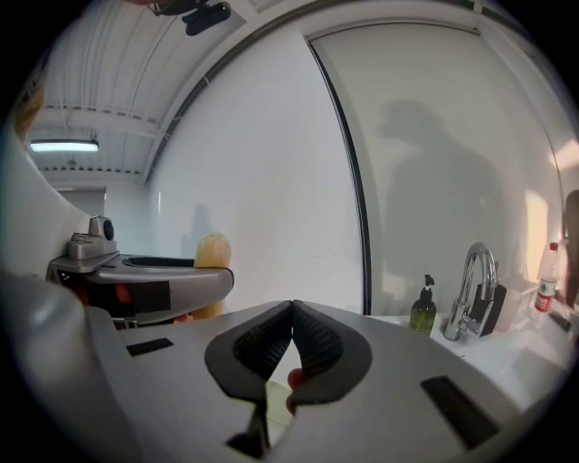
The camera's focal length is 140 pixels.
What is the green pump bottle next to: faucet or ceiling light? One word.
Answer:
Faucet
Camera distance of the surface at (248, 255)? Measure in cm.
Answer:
Around 61.1 cm.
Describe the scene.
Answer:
A dark two-fingered gripper points forward in a bright room with white walls and a corrugated ceiling. On the right, a white counter holds a curved chrome faucet, a green pump bottle and a bottle with a red cap. On the left is a grey and black piece of equipment, with a ceiling light further back.
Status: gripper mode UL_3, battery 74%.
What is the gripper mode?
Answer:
The gripper mode is UL_3.
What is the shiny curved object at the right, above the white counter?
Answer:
A chrome faucet
